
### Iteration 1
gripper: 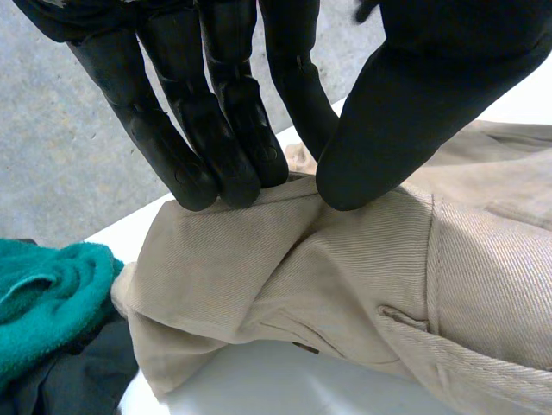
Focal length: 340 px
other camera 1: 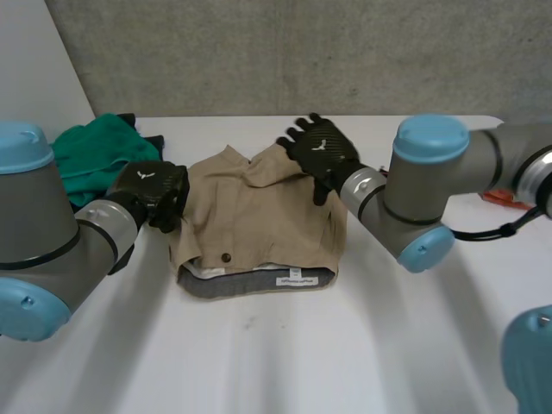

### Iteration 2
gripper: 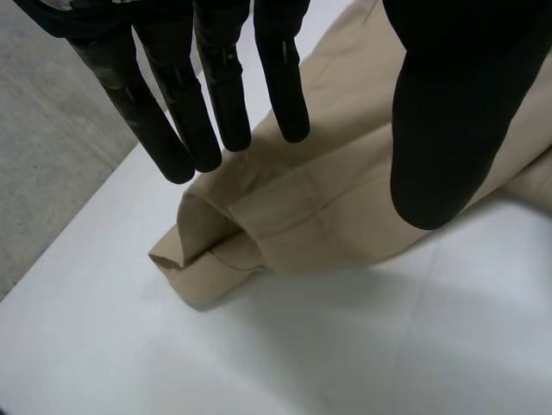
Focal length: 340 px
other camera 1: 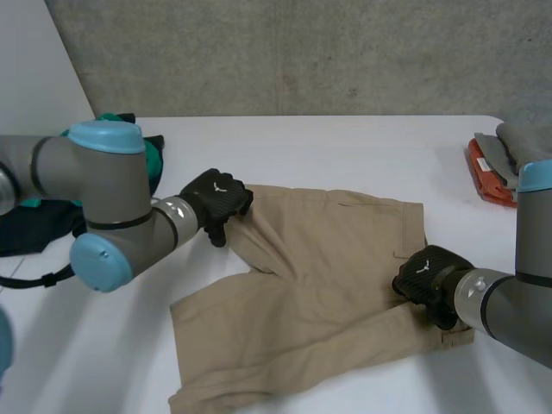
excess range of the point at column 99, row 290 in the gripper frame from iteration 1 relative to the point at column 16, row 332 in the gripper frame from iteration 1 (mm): 45
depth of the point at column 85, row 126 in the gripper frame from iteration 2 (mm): 540
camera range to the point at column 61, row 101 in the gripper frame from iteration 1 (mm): 548
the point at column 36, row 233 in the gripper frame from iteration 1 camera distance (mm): 588
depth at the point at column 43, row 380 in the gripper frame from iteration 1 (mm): 250
